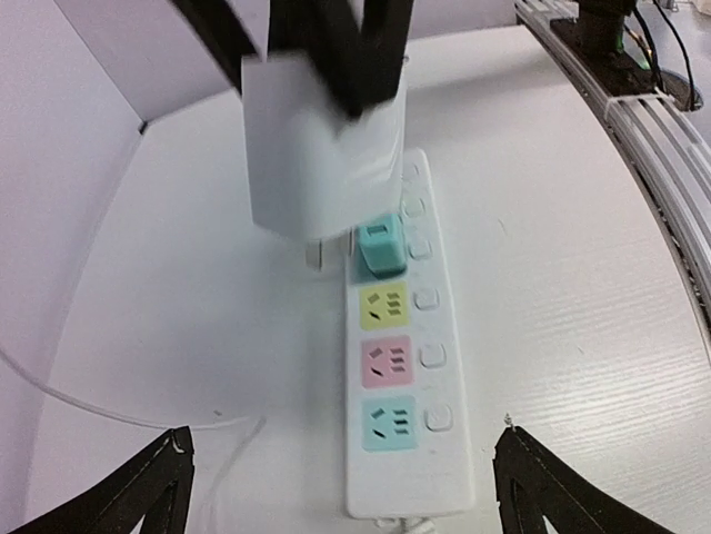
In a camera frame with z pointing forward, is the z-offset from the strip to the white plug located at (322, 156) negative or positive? negative
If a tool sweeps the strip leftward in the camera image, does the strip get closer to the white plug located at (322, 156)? yes
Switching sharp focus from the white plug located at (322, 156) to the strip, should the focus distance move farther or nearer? farther
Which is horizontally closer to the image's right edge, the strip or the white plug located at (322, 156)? the strip
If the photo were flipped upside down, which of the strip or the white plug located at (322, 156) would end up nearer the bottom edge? the white plug
